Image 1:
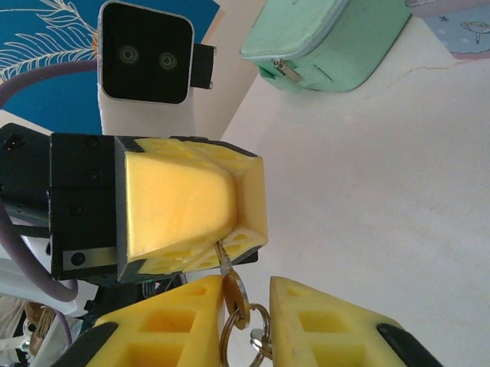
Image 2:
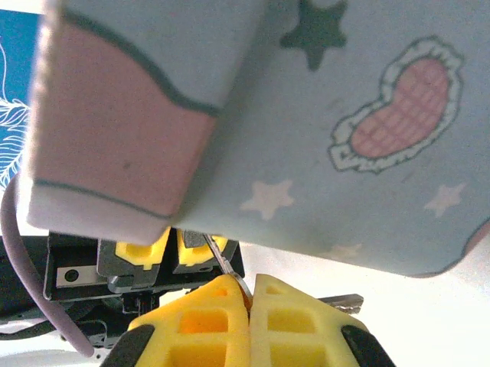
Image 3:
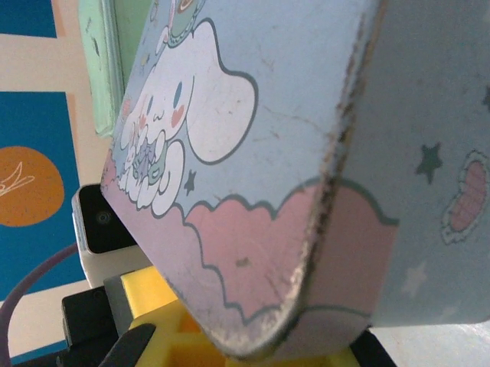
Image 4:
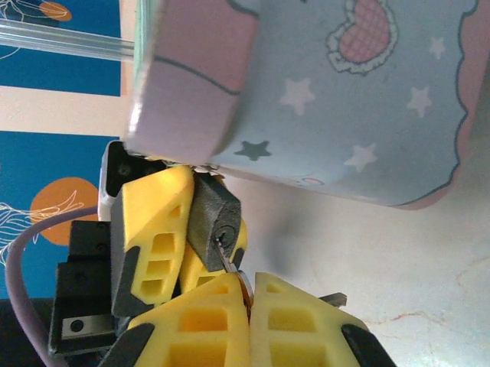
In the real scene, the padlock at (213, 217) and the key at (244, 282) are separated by 3.8 cm, point to point.
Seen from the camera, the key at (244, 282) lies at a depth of 8.5 cm.
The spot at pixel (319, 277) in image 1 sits 29.2 cm from the camera.
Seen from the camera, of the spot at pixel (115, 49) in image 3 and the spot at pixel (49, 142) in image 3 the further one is the spot at pixel (49, 142) in image 3.
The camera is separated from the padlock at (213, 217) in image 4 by 11.8 cm.
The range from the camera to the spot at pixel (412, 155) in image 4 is 7.8 cm.
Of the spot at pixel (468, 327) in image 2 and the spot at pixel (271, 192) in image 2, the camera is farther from the spot at pixel (468, 327) in image 2.
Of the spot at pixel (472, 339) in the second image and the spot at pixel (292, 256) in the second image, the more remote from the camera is the spot at pixel (292, 256) in the second image.
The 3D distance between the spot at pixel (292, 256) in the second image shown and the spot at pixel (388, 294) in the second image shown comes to 9.6 cm.
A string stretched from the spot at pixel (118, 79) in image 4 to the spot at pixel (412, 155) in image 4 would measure 83.9 cm.
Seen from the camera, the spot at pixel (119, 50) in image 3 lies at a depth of 28.5 cm.
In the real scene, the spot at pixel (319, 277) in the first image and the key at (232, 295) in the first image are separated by 23.0 cm, point to point.
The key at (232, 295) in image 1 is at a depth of 8.4 cm.
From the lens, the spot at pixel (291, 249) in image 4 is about 19.5 cm away.
